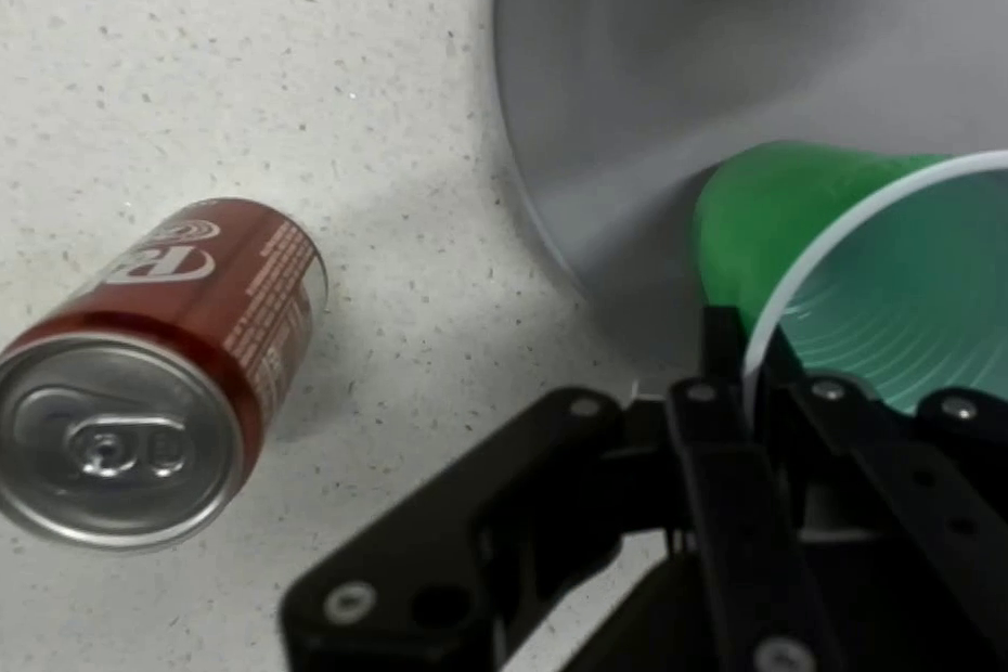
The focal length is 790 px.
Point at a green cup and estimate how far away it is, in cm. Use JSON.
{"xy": [986, 272], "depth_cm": 20.0}
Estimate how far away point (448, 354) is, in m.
0.283
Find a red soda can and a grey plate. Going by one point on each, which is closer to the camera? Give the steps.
Red soda can: pixel (129, 397), depth ≈ 16.3 cm
Grey plate: pixel (707, 36), depth ≈ 25.3 cm
Comparison: 16.3 < 25.3
Closer to the camera: red soda can
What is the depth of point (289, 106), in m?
0.247
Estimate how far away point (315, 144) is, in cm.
25.2
